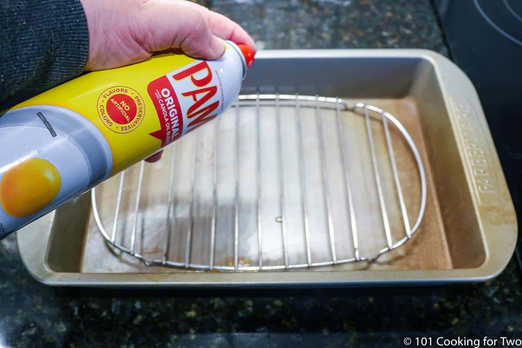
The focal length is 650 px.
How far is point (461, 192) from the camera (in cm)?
46.9
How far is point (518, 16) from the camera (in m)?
0.461
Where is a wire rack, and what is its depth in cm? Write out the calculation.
Location: (271, 182)
Edges: (96, 224), (420, 162)
Apparent size = sqrt((420 - 96)^2 + (224 - 162)^2) = 330 px
Actual size ≈ 25.4 cm
Distance from the camera = focal length * actual size / apparent size = 650 * 25.4 / 330 = 50.0 cm
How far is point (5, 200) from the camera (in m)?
0.343
